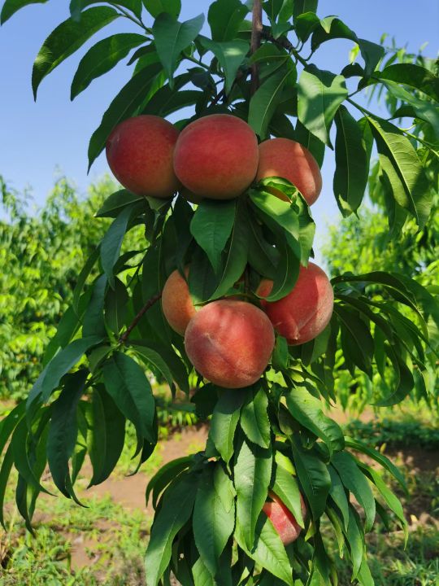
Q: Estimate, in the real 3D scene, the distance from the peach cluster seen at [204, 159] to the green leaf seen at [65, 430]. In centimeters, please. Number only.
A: 26.9
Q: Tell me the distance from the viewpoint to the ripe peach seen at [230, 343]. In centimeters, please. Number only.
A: 71.6
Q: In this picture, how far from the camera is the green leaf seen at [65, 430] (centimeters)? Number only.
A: 76.3
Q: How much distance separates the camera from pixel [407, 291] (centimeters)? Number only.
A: 84.8
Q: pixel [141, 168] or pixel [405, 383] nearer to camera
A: pixel [141, 168]
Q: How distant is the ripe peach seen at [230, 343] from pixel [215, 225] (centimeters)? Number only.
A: 9.9
